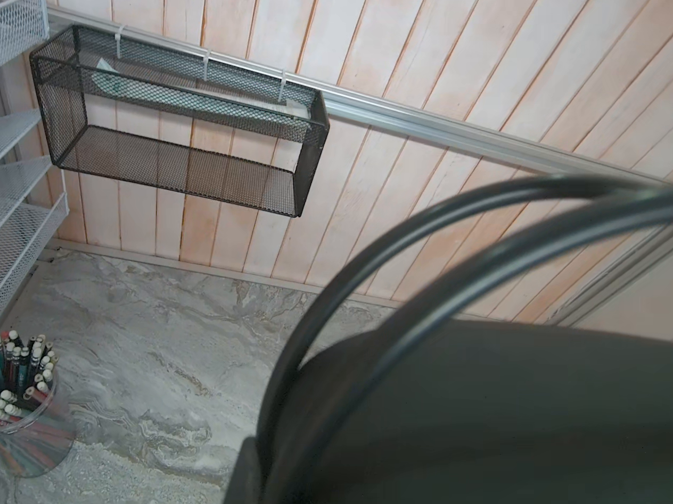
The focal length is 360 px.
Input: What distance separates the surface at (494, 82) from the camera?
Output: about 59.4 cm
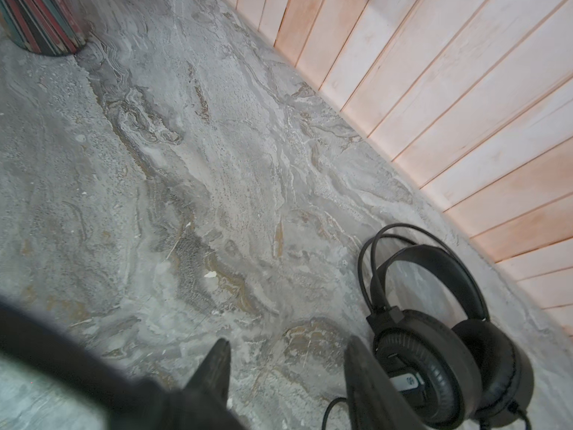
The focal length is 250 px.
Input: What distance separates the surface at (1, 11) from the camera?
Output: about 28.2 cm
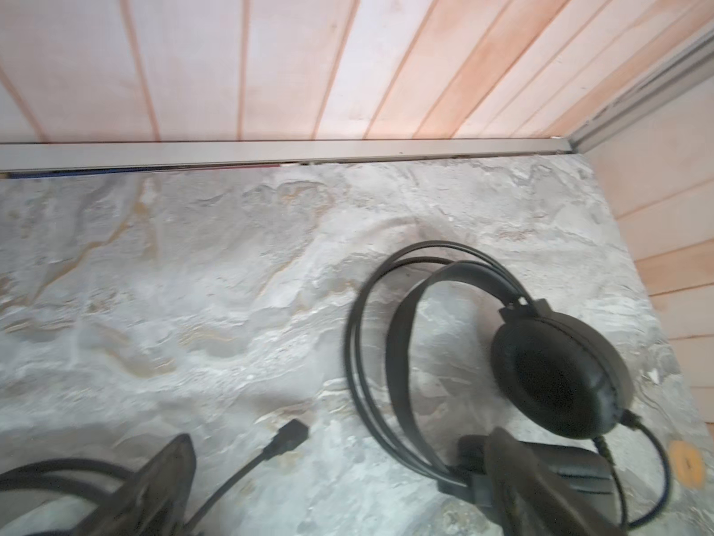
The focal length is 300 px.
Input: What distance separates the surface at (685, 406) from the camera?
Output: about 43.3 cm
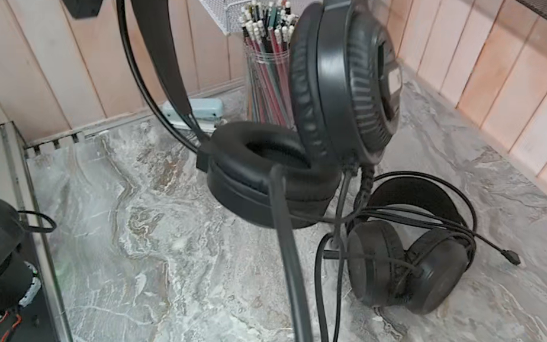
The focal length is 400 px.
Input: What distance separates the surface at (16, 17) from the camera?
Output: about 64.9 cm
